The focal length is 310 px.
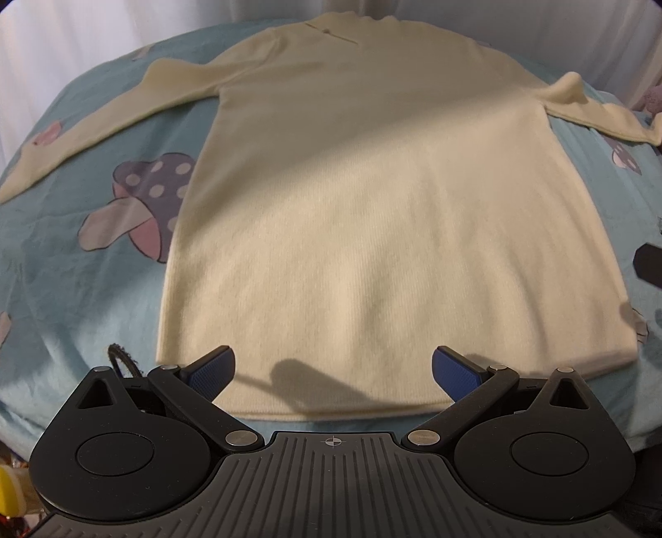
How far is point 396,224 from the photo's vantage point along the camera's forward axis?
8.09 inches

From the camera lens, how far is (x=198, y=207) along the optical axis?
20.5cm

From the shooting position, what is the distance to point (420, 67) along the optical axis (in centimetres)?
30.3

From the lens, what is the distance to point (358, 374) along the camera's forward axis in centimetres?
16.5

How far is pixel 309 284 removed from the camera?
0.19 m

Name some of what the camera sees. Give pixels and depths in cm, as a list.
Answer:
- cream long-sleeved knit sweater [372, 215]: 20.8 cm

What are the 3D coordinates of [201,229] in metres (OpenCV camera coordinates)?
(-0.091, -0.032, 0.201)

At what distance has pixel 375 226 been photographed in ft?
0.67

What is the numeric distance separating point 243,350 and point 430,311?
11.3cm

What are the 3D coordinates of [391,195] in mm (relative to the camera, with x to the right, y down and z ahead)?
(43, -57, 216)

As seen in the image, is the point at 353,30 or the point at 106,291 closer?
the point at 106,291

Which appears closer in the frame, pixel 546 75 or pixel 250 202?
pixel 250 202

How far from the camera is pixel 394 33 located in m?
0.35

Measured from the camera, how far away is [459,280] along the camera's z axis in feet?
0.62

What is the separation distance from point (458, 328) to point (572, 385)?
105 millimetres

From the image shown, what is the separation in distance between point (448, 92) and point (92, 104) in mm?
504

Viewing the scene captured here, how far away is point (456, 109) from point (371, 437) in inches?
12.34

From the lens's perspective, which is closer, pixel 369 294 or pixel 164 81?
pixel 369 294
